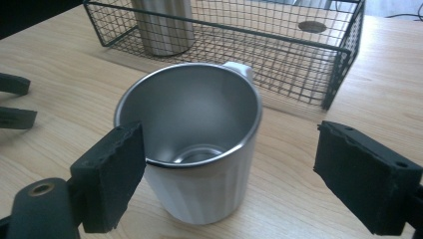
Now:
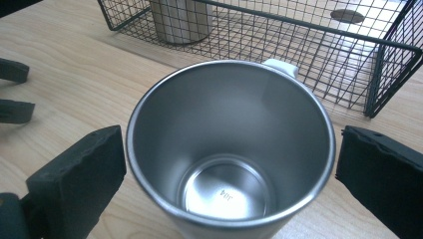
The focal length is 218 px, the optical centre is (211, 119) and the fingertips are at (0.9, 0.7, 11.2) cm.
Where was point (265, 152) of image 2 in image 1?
[231, 138]
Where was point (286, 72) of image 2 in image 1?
[239, 71]
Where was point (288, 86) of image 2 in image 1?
[237, 79]
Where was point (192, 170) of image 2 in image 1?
[174, 158]
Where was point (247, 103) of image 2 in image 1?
[211, 96]
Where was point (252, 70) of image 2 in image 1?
[211, 70]
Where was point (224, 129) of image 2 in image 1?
[196, 119]
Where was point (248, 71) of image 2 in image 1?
[208, 71]
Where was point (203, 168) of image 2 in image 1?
[184, 157]
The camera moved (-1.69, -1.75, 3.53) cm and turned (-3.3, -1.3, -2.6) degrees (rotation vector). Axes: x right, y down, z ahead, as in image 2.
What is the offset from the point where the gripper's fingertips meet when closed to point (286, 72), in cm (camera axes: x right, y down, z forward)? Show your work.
In image 1: (239, 71)
Lens distortion: small
Corrected for the turn = (239, 71) rotated by (3.3, 1.3, 2.6) degrees = (247, 59)
Disparity in x = 247 - 286 = -39 px
Pixels from centre = 247 - 211 = 36 px
Depth = (focal length * move right - pixels from centre * move ahead) / disparity = (218 * (-1.69) - 36 * 3.53) / (-39) = (-368.42 - 127.08) / (-39) = -495.5 / (-39) = 12.7 cm
Right of the camera = (x - centre x) * depth / focal length = (286 - 211) * 12.7 / 218 = 4.4 cm
Down from the camera = (y - centre y) * depth / focal length = (72 - 119) * 12.7 / 218 = -2.7 cm
Offset = (right, down, depth) - fingertips = (4.4, -2.7, 12.7) - (0.9, 0.7, 11.2) = (3.5, -3.4, 1.5) cm
Is that point where the fingertips would close? no
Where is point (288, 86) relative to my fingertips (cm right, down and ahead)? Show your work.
In image 1: (237, 79)
Lens distortion: small
Corrected for the turn = (237, 79) rotated by (3.3, 1.3, 2.6) degrees = (244, 67)
Disparity in x = 244 - 288 = -44 px
Pixels from centre = 244 - 211 = 33 px
Depth = (focal length * move right - pixels from centre * move ahead) / disparity = (218 * (-1.69) - 33 * 3.53) / (-44) = (-368.42 - 116.49) / (-44) = -484.91 / (-44) = 11.0 cm
Right of the camera = (x - centre x) * depth / focal length = (288 - 211) * 11.0 / 218 = 3.9 cm
Down from the camera = (y - centre y) * depth / focal length = (86 - 119) * 11.0 / 218 = -1.7 cm
Offset = (right, down, depth) - fingertips = (3.9, -1.7, 11.0) - (0.9, 0.7, 11.2) = (3.0, -2.4, -0.2) cm
Is that point where the fingertips would close? no
